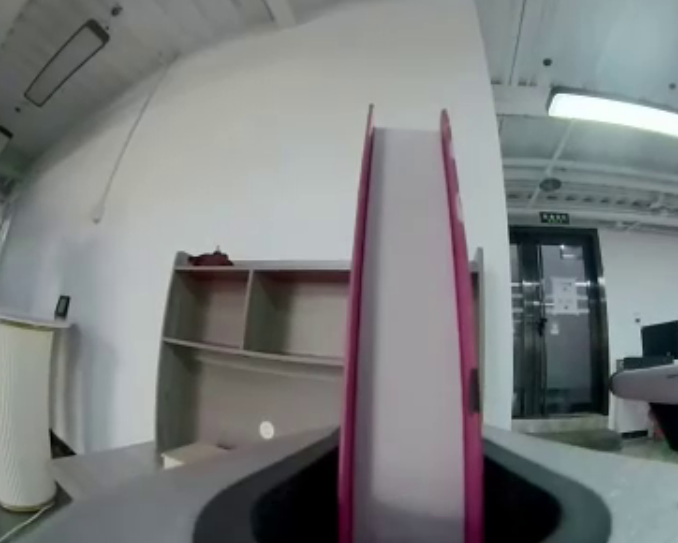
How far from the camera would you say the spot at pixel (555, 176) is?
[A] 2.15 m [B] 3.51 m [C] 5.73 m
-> A
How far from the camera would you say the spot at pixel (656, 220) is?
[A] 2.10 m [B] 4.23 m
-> A
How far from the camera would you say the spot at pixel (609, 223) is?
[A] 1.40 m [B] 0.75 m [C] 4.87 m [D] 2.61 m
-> D
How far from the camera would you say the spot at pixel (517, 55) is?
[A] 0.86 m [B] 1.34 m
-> B
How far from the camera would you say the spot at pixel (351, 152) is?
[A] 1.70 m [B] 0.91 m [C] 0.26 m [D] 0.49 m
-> B
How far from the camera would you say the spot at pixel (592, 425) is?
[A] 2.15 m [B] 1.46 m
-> A
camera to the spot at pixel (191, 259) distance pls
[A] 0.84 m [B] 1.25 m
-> A
